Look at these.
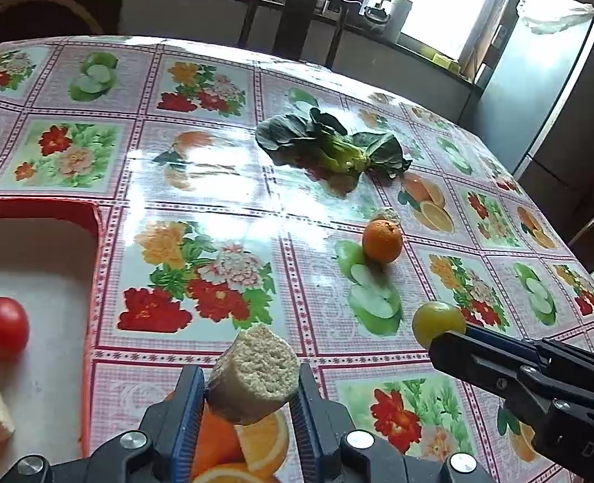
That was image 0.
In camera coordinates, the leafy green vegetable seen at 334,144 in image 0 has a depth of 0.34 meters.
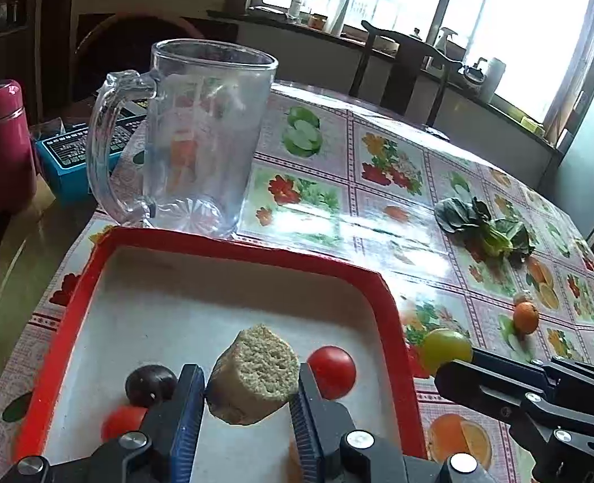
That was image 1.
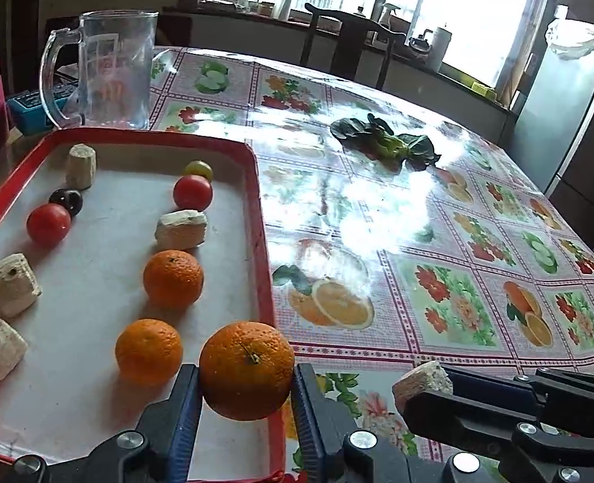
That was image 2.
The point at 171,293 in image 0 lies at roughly 0.19 meters from the camera.
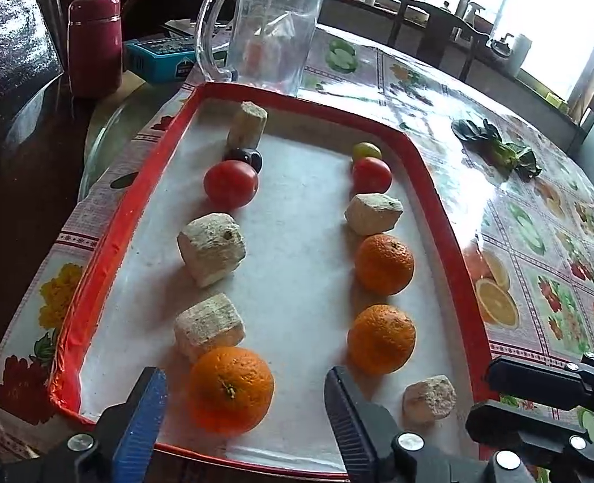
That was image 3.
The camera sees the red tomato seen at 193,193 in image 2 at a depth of 0.26 meters.
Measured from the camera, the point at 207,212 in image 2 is 0.28 meters away.
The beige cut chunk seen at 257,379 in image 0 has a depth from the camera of 0.09 meters.
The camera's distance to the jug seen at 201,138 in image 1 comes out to 0.21 meters.
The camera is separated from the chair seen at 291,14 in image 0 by 1.19 meters.
